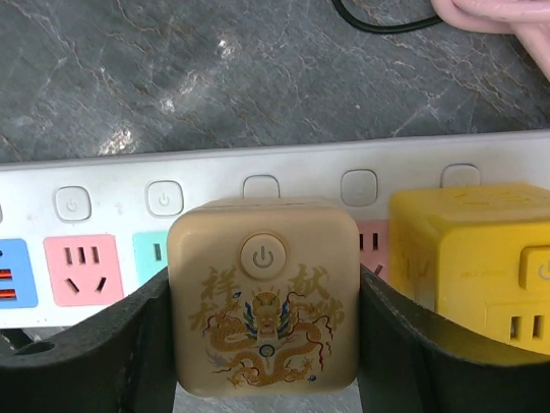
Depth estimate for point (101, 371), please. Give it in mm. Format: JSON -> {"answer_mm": 72}
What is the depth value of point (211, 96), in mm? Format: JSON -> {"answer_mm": 192}
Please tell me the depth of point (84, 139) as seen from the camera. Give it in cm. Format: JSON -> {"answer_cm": 19.9}
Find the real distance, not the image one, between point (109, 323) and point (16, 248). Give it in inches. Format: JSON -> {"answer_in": 4.8}
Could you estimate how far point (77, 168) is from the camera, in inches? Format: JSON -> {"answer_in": 6.7}
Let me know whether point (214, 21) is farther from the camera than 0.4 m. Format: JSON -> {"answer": false}
